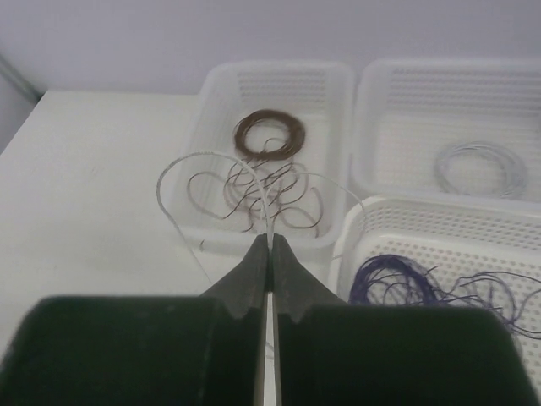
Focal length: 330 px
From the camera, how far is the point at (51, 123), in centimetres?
78.1 centimetres

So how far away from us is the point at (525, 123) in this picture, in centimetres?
57.3 centimetres

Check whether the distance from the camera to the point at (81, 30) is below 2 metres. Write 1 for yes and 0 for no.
1

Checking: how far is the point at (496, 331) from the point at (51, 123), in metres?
0.953 metres

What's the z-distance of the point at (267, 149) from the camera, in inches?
24.8 inches

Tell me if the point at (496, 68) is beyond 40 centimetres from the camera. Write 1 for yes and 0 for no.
1

